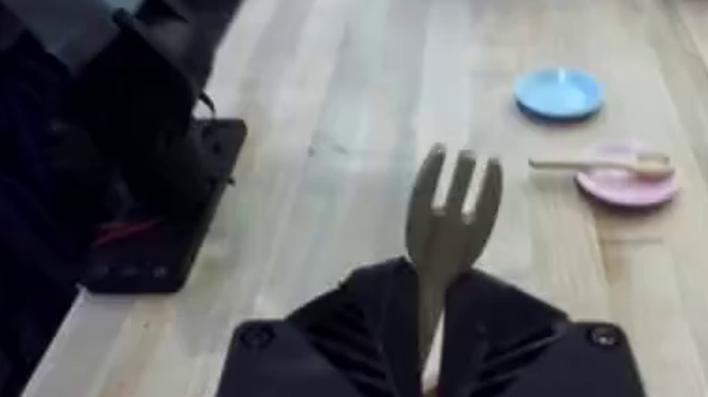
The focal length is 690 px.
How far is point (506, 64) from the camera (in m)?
0.679
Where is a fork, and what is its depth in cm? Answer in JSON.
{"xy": [446, 231], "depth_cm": 19.7}
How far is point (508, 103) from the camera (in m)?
0.626
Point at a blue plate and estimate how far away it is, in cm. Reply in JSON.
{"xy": [559, 92], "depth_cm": 62.7}
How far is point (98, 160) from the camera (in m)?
0.481
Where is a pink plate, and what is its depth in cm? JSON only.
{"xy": [613, 186], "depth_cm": 52.3}
